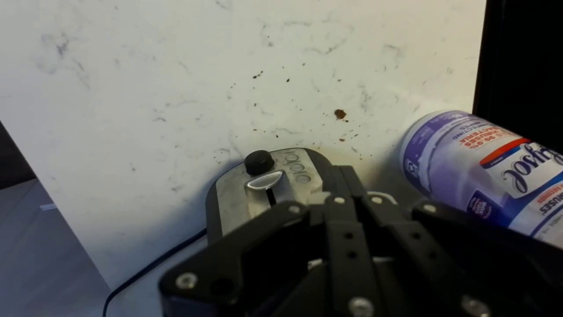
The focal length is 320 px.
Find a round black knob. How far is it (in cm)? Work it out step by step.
Pixel: (258, 161)
Endpoints: (245, 168), (271, 156)
Size in pixels = √((271 − 245)² + (168 − 156)²) = 29 px
Actual size ≈ 2.7 cm
Distance from the camera = focal length × actual size ÷ size in pixels = 320 × 2.7 ÷ 29 = 29.8 cm
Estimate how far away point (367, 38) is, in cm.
32.9
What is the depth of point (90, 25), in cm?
26.8
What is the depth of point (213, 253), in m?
0.095
